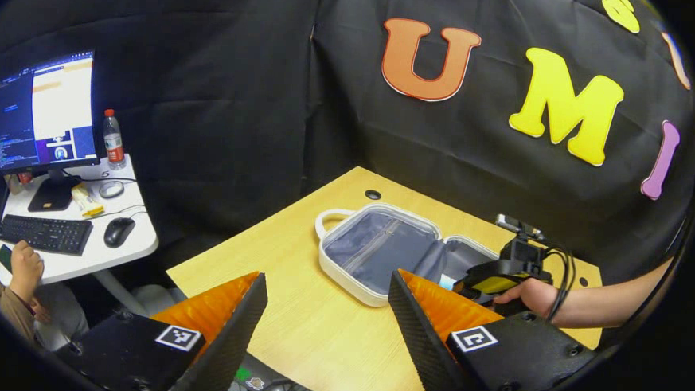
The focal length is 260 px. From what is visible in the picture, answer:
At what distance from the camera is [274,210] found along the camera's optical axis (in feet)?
3.397

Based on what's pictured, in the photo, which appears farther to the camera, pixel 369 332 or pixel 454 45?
pixel 454 45

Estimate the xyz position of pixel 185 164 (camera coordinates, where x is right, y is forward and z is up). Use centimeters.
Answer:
(-51.0, 66.9, 9.9)

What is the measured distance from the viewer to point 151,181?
60.9cm

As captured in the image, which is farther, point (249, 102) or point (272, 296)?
point (249, 102)

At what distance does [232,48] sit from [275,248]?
0.646 metres

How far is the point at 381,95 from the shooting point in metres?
0.752

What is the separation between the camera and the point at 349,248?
48.9 centimetres

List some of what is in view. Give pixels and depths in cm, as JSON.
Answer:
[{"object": "table", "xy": [305, 326], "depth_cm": 35.4}]

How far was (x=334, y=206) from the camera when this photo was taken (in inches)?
26.31

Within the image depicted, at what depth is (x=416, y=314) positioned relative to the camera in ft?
0.333

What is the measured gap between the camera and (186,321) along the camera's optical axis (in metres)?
0.078

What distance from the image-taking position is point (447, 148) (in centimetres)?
72.8

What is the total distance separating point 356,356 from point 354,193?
0.517 m

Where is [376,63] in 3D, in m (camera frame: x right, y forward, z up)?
(0.099, 0.706, 0.480)

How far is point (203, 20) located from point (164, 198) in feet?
2.109

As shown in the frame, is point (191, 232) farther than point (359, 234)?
Yes

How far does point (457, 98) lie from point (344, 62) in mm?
399
